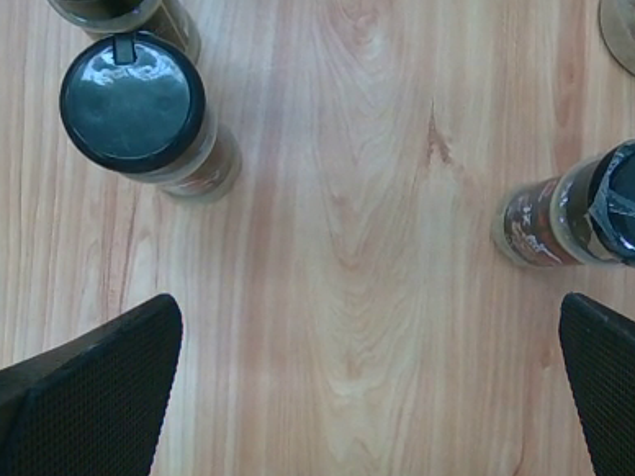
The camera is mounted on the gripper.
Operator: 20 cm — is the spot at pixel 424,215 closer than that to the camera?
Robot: nope
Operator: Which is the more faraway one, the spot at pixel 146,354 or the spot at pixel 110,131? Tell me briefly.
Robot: The spot at pixel 110,131, by depth.
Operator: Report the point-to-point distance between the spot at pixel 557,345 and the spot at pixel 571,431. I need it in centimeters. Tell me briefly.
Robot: Best guess: 4.0 cm.
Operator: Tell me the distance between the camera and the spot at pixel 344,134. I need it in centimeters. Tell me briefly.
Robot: I'd estimate 29.1 cm.
